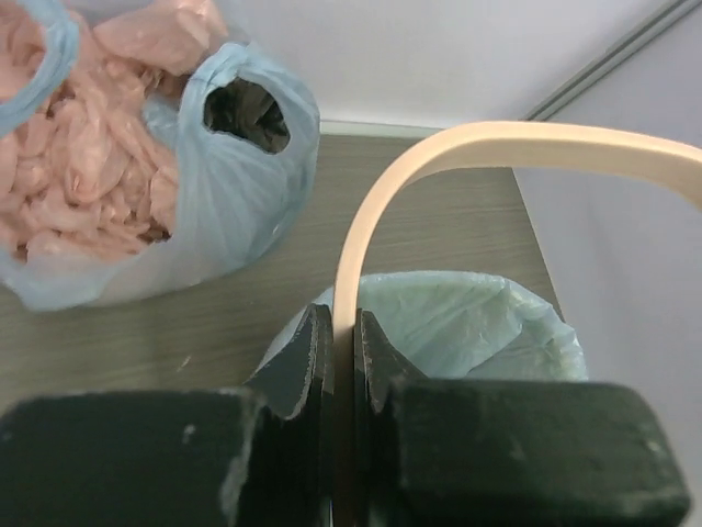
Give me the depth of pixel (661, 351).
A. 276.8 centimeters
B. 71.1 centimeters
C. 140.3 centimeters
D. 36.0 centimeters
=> B
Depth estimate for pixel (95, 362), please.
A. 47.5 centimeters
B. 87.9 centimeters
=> A
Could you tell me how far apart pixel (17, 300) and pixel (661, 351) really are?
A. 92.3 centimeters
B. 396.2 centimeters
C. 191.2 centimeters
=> A
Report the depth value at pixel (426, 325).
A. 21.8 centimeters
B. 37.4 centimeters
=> B
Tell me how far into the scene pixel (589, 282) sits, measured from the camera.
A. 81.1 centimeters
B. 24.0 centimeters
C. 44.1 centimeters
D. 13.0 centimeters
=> A
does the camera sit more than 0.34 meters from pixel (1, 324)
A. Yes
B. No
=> A
